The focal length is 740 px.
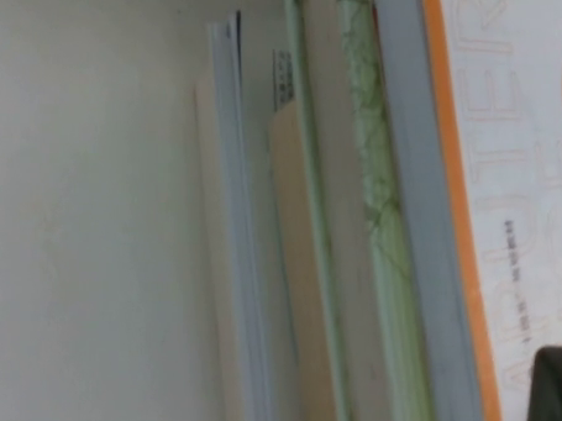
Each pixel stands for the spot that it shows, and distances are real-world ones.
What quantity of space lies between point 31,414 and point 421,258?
5.36 inches

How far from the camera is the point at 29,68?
0.882 feet

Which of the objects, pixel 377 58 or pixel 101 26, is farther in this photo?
pixel 101 26

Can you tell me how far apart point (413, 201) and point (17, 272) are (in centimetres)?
13.4

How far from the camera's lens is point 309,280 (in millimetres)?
241

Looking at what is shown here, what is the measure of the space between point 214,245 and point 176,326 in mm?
35

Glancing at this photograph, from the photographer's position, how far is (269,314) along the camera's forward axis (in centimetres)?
25.5

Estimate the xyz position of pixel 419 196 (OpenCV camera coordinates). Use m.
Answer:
(0.038, -0.004, 0.201)

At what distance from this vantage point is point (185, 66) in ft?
1.01

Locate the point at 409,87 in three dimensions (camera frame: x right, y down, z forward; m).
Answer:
(0.035, -0.034, 0.201)

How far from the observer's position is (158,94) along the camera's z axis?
0.30m

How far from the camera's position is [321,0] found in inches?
8.18

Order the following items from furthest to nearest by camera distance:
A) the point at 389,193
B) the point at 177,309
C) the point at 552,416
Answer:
the point at 177,309, the point at 389,193, the point at 552,416

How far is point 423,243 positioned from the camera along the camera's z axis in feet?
0.66

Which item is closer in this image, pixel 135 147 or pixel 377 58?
pixel 377 58

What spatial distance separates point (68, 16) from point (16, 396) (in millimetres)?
137

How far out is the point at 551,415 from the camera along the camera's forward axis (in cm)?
9.8

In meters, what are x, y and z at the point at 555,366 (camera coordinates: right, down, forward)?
(0.038, 0.021, 0.102)

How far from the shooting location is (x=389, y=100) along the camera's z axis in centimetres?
20.6

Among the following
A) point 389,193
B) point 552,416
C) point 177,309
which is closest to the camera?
point 552,416

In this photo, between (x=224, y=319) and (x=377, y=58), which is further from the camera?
(x=224, y=319)

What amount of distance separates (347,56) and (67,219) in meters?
0.12

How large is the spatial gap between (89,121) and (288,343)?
0.358 feet
